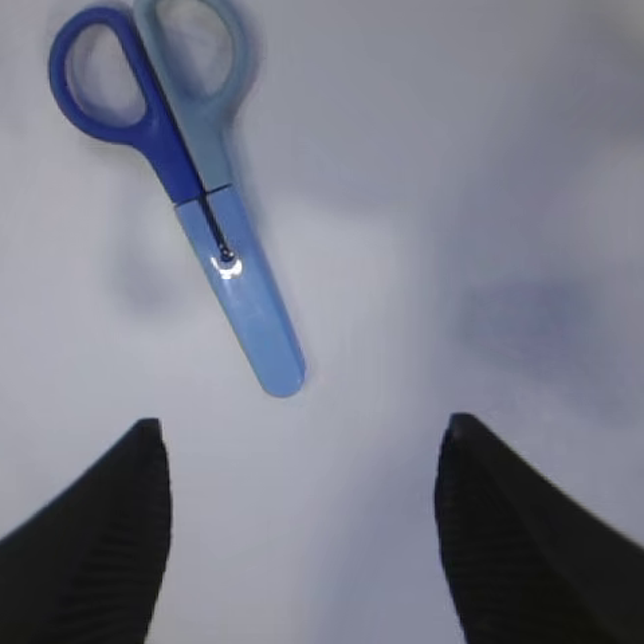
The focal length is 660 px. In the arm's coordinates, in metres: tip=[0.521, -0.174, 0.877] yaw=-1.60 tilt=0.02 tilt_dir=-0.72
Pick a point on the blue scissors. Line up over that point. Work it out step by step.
Blue scissors: at (177, 133)
Spot straight below the gripper: (293, 270)
Offset right in the picture ≈ -0.030 m
Offset up in the picture ≈ 0.040 m
Picture right, in the arm's axes = (cos(yaw), sin(yaw)) = (cos(-1.60), sin(-1.60)) = (-0.029, -1.000)
Picture up, in the arm's axes = (-sin(yaw), cos(yaw)) = (1.000, -0.029)
Move = offset right * picture right + offset up * picture up = -0.030 * (-0.029, -1.000) + 0.040 * (1.000, -0.029) = (0.041, 0.029) m
Target = tip + move = (0.521, -0.174) + (0.041, 0.029) = (0.562, -0.145) m
Length of the move = sqrt(0.041^2 + 0.029^2) = 0.050 m
Already lined up (within 0.02 m)? 0.050 >= 0.02, so no
